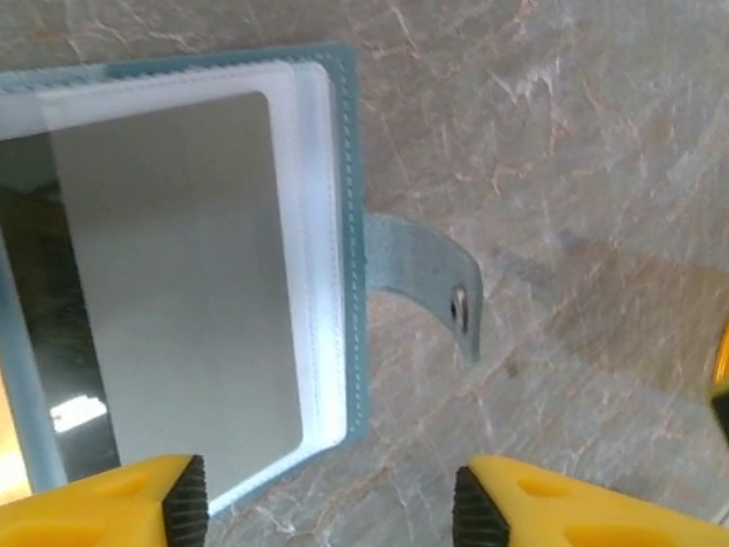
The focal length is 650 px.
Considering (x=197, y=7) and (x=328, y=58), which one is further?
(x=328, y=58)

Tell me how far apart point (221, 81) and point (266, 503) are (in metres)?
0.110

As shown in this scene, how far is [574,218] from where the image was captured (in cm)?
24.3

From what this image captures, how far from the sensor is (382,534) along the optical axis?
0.210 meters

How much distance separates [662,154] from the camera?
0.283 metres

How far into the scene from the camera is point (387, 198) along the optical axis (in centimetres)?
17.2

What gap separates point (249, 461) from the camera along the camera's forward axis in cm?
14.9

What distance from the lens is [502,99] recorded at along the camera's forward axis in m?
0.195

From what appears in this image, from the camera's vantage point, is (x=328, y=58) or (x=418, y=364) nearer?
(x=328, y=58)

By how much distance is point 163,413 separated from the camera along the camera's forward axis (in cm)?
12.8

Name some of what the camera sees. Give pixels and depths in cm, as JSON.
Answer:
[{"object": "grey credit card", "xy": [174, 293], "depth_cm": 12.4}]

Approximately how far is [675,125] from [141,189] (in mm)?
249

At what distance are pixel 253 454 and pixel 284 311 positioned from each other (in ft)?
0.113

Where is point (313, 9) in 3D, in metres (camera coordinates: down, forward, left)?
(-0.059, 0.140, 0.011)

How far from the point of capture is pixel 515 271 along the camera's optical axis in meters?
0.225

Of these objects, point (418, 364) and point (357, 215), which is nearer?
point (357, 215)

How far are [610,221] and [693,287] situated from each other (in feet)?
0.376

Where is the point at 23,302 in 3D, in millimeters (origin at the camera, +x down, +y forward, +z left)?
(5, 104, 57)
